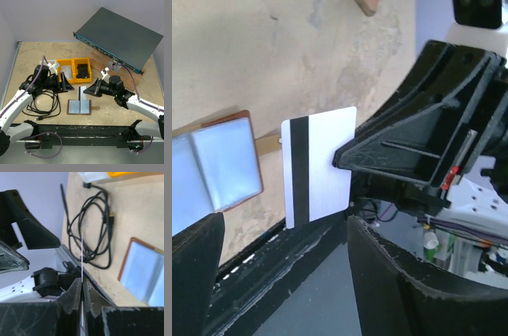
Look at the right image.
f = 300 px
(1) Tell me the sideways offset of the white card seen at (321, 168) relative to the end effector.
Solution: Right: 2.2 centimetres.
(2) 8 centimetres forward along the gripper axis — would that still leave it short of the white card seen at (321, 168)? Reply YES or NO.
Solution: NO.
